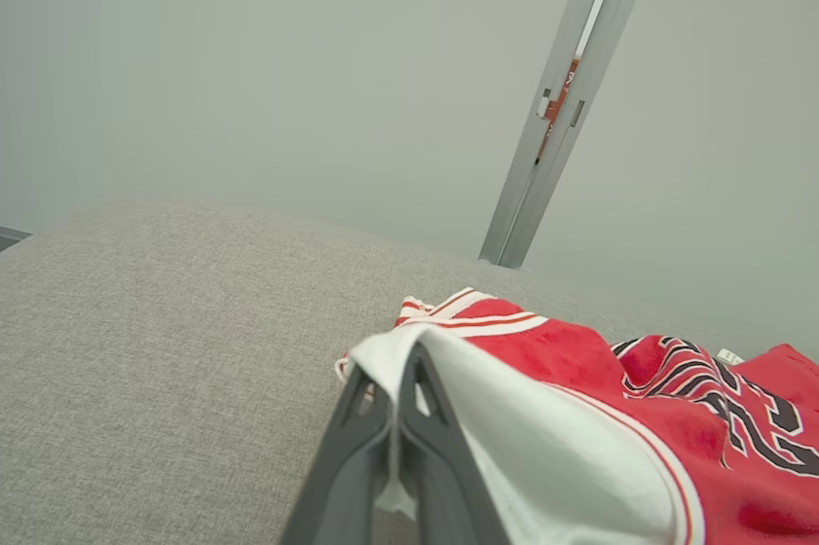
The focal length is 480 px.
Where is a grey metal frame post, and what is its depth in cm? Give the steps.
Location: (537, 168)
Opposite edges: (529, 115), (577, 134)
Size in the image = sqrt((577 - 529)^2 + (134 - 115)^2) = 52 px
Physical size ≈ 7.3 cm
Distance = focal length * physical size / size in the image = 480 * 7.3 / 52 = 67.4 cm
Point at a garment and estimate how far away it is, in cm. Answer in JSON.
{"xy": [640, 504], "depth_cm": 13.7}
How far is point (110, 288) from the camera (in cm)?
30.7
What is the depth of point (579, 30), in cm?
60.2
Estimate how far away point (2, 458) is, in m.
0.20
